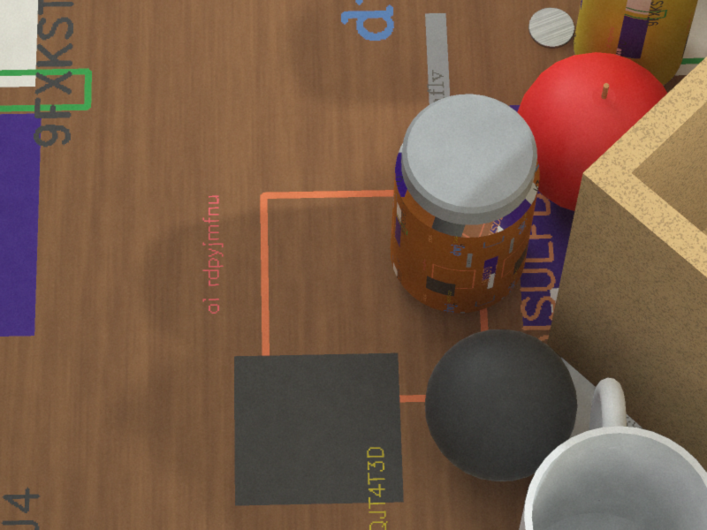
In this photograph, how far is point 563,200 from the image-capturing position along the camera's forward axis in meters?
1.119

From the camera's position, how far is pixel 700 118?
0.996 metres

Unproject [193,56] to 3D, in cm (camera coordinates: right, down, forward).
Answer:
(-7.8, -10.1, 118.7)

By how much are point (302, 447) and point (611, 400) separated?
0.156 metres

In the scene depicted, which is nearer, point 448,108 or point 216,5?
point 448,108

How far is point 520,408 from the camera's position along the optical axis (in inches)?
41.03

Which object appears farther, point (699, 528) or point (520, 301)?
point (520, 301)

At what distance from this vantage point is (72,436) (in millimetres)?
1102

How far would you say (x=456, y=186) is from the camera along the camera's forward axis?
1.040 m

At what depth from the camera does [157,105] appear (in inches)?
46.26

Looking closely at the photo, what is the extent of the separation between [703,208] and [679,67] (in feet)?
0.316

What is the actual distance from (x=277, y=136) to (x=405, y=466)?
17.8cm

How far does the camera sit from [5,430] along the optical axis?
43.41 inches

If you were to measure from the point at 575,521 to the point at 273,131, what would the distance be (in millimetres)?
240

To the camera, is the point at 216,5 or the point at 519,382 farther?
the point at 216,5

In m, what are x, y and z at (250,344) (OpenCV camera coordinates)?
(-0.047, 0.037, 1.122)

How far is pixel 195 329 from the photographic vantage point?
3.691 ft
